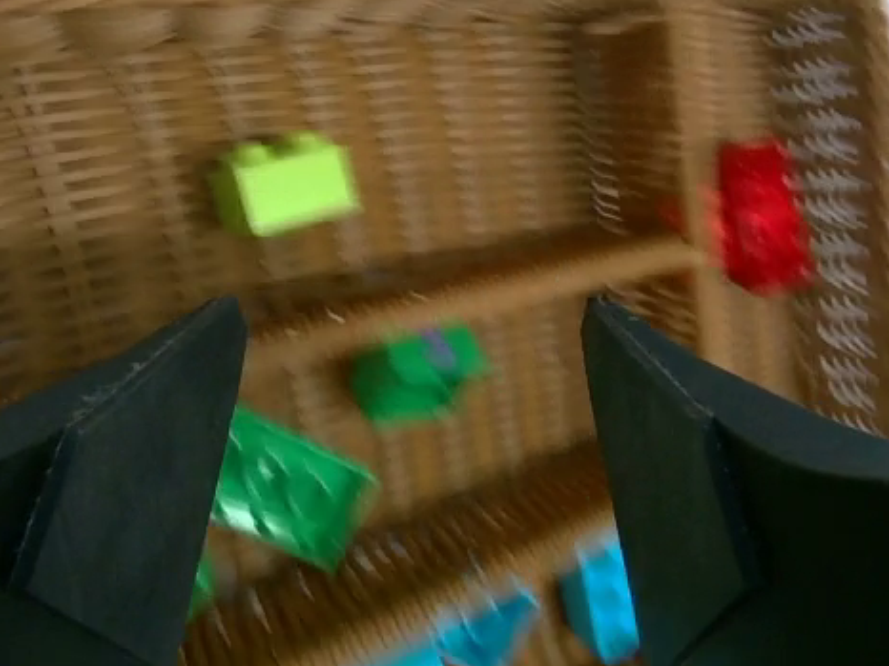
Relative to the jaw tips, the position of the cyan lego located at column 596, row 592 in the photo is lower.
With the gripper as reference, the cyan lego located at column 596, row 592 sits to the right.
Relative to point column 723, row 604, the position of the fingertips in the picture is higher.
